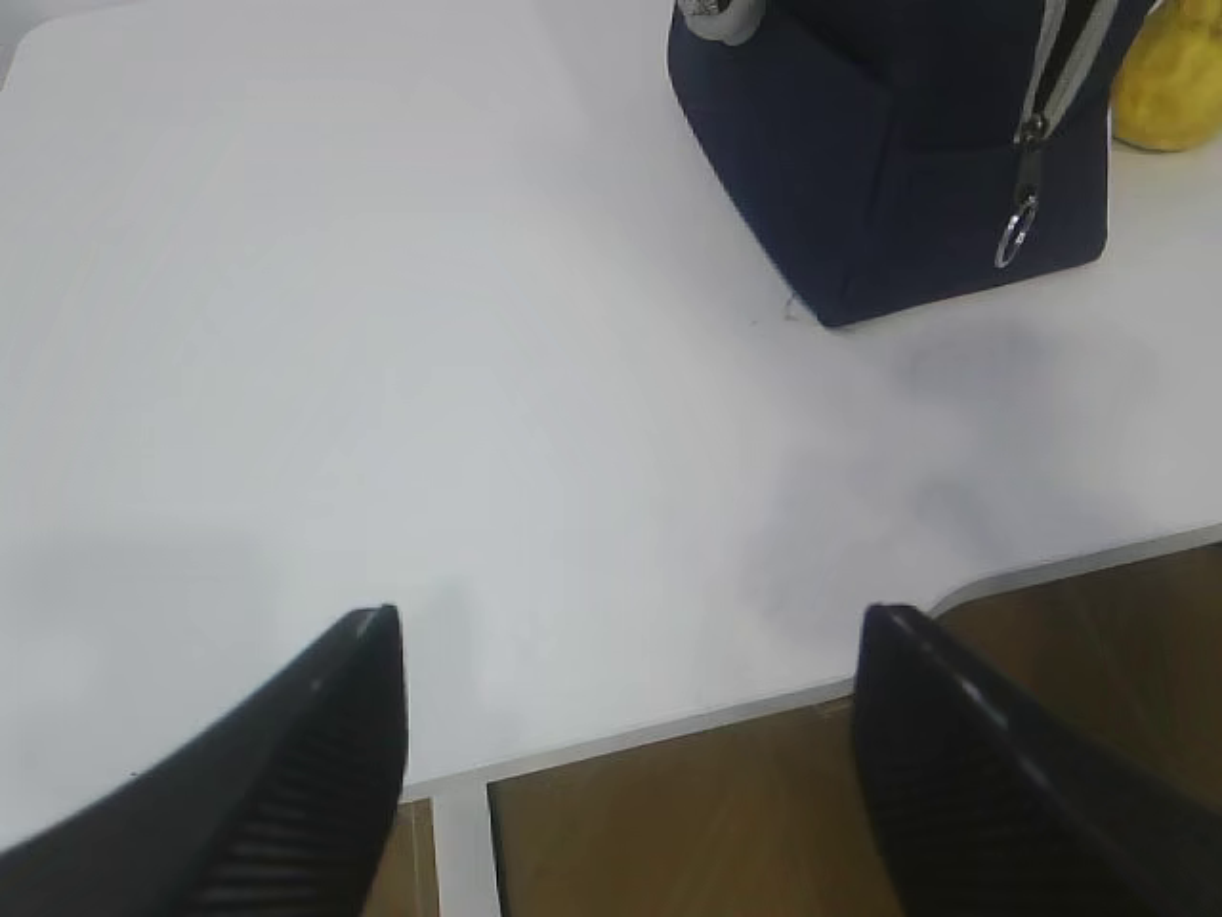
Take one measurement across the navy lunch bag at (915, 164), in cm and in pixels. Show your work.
Real size ~ 18.5 cm
Edges: (711, 164), (1108, 164)
Size in the image = 1108 - 711 = 397 px
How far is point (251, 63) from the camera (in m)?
0.618
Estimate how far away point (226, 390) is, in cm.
45.1
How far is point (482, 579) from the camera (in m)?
0.377
